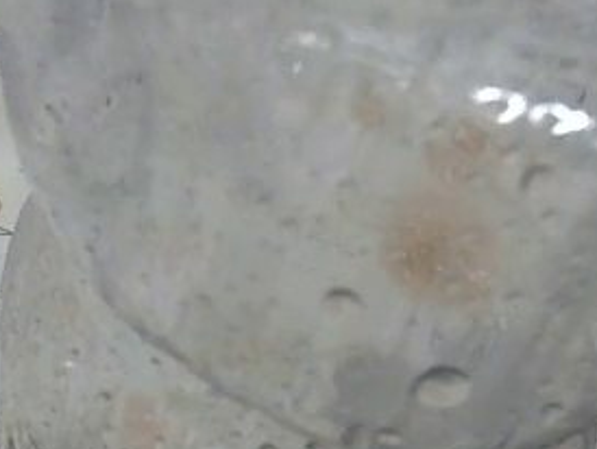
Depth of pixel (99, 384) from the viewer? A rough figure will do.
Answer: It's about 3 inches away.
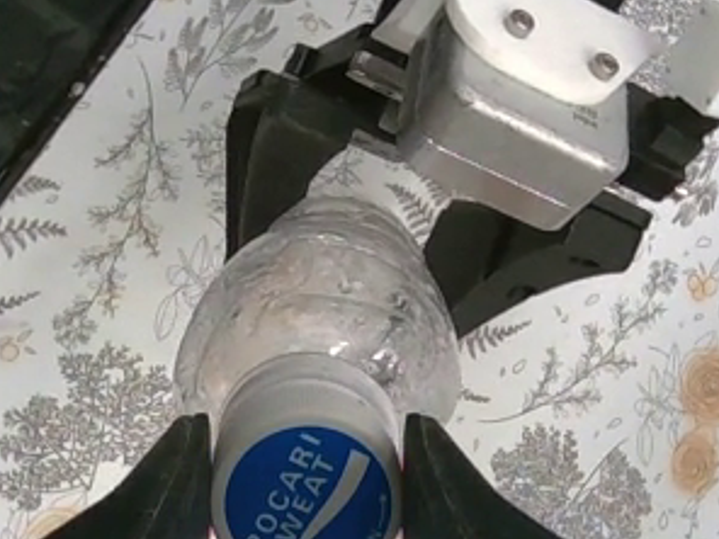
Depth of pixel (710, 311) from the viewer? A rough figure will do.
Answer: It's about 20 inches away.
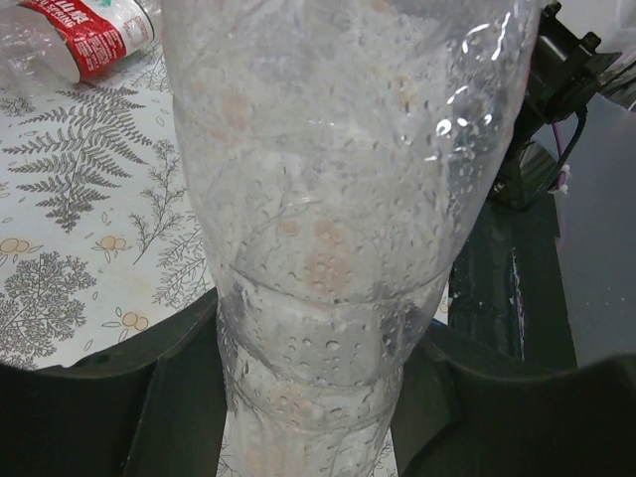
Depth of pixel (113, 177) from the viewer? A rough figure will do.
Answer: It's about 12 inches away.
